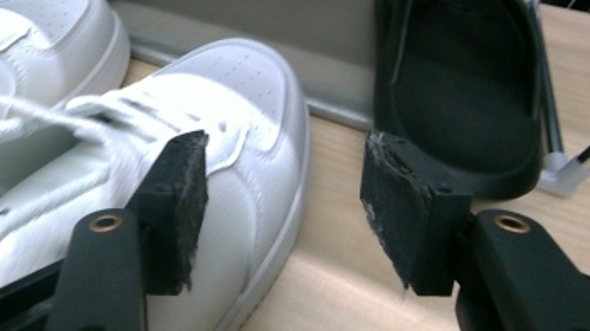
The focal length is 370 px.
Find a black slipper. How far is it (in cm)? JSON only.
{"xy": [459, 44], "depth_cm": 27.0}
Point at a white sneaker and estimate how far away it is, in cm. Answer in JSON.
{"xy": [226, 93], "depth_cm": 16.6}
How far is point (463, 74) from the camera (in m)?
0.24
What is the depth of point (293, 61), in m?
0.28
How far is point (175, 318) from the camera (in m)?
0.09
